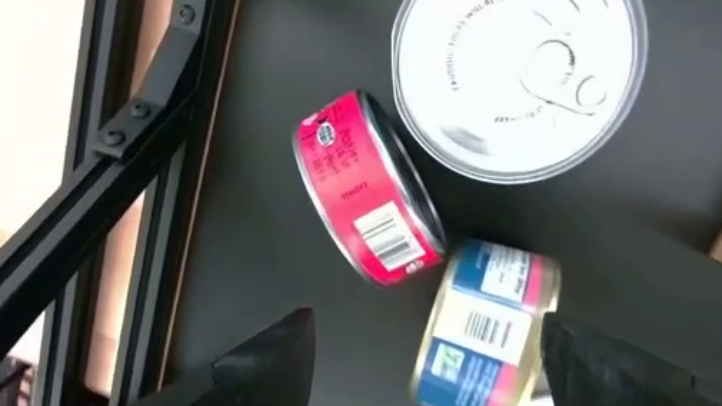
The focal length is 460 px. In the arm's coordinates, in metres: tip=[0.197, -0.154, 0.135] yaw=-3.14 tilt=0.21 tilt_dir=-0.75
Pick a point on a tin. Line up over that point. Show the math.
Tin: pixel (362, 182)
Where the gripper would land: (430, 251)
Offset right in the picture ≈ -0.026 m
Offset up in the picture ≈ 0.027 m
Picture right, in the arm's axes = (cos(yaw), sin(yaw)) = (cos(-3.14), sin(-3.14)) = (-1.000, -0.002)
Picture up, in the arm's axes = (-sin(yaw), cos(yaw)) = (0.002, -1.000)
Move = offset right * picture right + offset up * picture up = -0.026 * (-1.000, -0.002) + 0.027 * (0.002, -1.000) = (0.026, -0.027) m
New position = tip + move = (0.197, -0.154) + (0.026, -0.027) = (0.223, -0.181) m
Distance to move = sqrt(0.026^2 + (-0.027)^2) = 0.037 m
Already lined up (within 0.02 m)? 0.037 >= 0.02, so no
